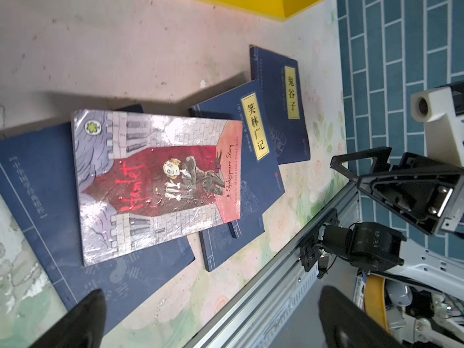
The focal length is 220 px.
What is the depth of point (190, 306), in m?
0.292
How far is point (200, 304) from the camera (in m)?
0.303
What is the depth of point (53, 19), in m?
0.191
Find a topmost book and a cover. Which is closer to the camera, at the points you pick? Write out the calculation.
Topmost book: pixel (273, 68), depth ≈ 39.0 cm
Cover: pixel (158, 165), depth ≈ 23.3 cm
Compare the depths: 23.3 < 39.0
Closer to the camera: cover
